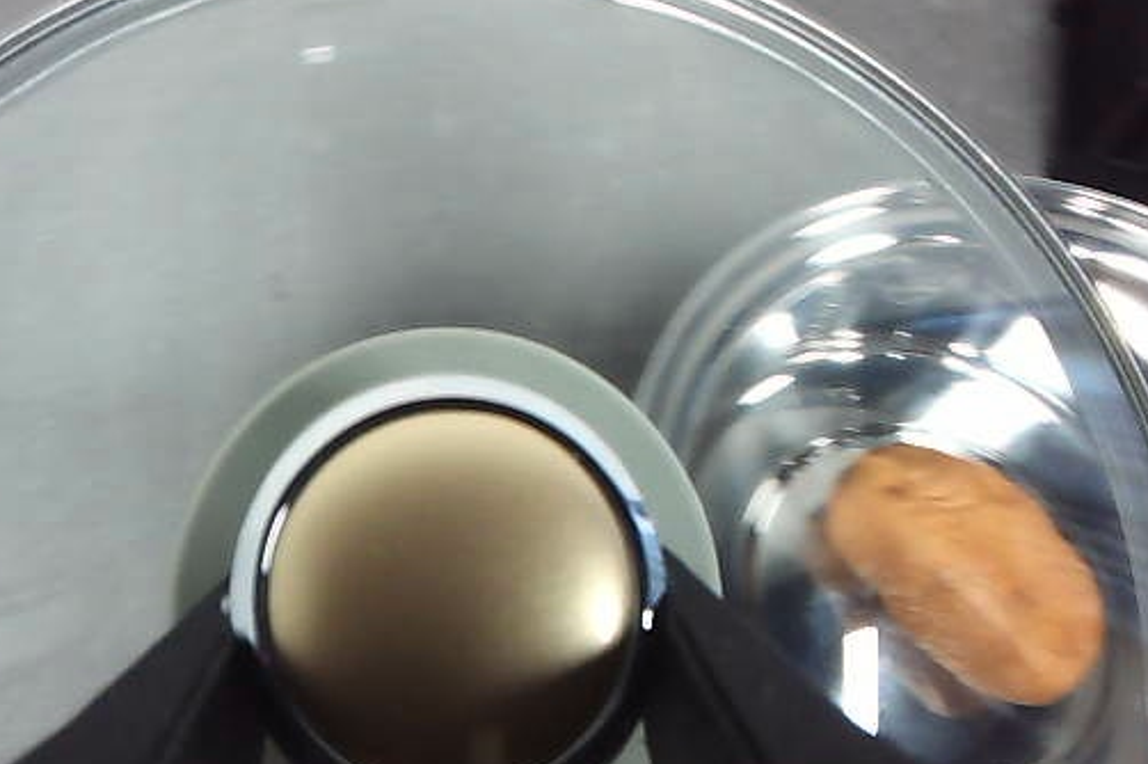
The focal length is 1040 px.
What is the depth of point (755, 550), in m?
0.390
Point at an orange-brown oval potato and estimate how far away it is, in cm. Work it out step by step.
Position in the image: (959, 550)
Opposite edges: (906, 631), (1039, 506)
Size in the image = √((1039 - 906)² + (631 - 506)²) = 183 px
True size ≈ 5.9 cm
Distance from the camera = focal length · true size / size in the image = 1040 · 5.9 / 183 = 33.5 cm
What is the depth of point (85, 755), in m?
0.082
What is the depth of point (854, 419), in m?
0.371
